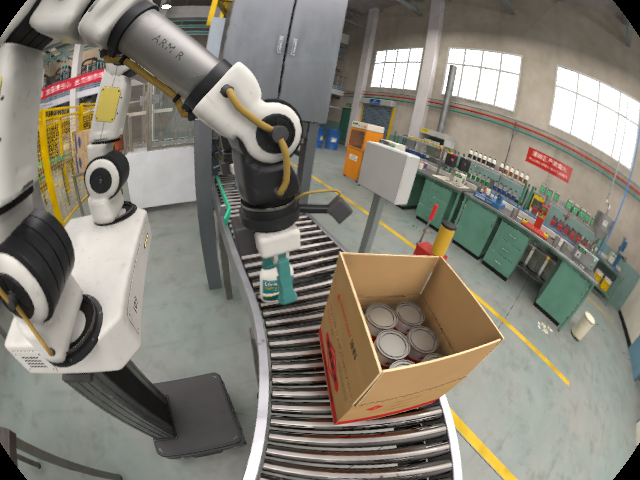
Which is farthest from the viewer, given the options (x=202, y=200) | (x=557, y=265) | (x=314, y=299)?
(x=557, y=265)

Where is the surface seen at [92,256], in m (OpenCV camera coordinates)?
(-0.426, 0.031, 0.275)

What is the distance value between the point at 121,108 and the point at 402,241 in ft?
10.46

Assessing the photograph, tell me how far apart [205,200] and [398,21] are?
37.958 ft

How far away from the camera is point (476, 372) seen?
4.383ft

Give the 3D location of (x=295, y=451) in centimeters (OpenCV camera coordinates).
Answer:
(-5.2, 44.8, 33.4)

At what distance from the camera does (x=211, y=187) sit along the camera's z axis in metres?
1.35

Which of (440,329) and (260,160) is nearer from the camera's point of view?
(260,160)

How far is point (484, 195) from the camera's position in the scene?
9.038 feet

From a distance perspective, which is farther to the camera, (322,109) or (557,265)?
(557,265)

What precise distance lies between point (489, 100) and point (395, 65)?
457.8 cm

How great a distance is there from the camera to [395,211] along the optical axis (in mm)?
4019

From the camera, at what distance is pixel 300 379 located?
1.632ft

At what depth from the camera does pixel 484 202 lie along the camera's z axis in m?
2.65

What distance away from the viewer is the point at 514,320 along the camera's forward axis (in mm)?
1866

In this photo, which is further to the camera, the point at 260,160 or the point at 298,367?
the point at 298,367

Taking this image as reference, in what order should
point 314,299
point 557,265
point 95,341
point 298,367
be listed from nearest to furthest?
1. point 95,341
2. point 298,367
3. point 314,299
4. point 557,265

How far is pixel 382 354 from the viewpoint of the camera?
1.462ft

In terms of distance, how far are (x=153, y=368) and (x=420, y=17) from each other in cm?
1211.3

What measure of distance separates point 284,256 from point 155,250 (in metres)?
2.49

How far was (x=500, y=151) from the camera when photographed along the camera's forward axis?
5034 mm

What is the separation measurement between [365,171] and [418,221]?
2829mm

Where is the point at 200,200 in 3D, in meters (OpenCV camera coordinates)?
(-0.790, -0.261, 1.354)
